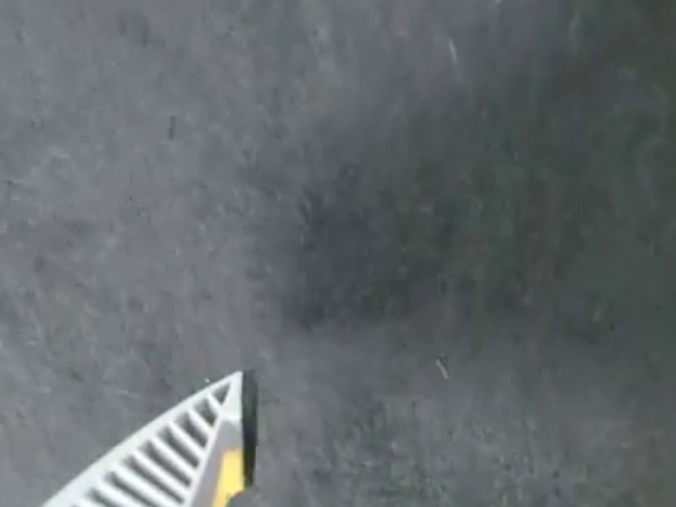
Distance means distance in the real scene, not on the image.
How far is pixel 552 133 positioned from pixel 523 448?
59 mm

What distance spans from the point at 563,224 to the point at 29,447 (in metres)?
0.11

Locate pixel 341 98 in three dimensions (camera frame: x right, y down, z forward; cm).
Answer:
(0.1, -2.8, 13.3)

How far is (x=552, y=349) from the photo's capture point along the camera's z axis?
138 mm

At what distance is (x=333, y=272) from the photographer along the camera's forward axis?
138 millimetres

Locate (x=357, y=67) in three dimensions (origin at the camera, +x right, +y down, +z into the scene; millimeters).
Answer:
(3, -33, 132)

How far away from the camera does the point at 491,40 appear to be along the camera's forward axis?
5.14 inches

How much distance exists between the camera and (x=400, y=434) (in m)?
0.14

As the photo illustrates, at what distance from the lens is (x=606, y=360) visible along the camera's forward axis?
0.453 feet

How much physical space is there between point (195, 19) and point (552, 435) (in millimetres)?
102

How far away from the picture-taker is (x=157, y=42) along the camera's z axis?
0.13 meters

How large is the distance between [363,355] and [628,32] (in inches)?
2.88

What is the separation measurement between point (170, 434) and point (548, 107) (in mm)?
85

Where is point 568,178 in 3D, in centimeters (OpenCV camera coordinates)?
(4.1, -1.3, 13.4)

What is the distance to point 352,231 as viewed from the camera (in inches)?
5.38

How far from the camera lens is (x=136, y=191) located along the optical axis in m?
0.14

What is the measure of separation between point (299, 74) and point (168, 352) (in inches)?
2.32

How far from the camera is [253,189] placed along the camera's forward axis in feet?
0.45
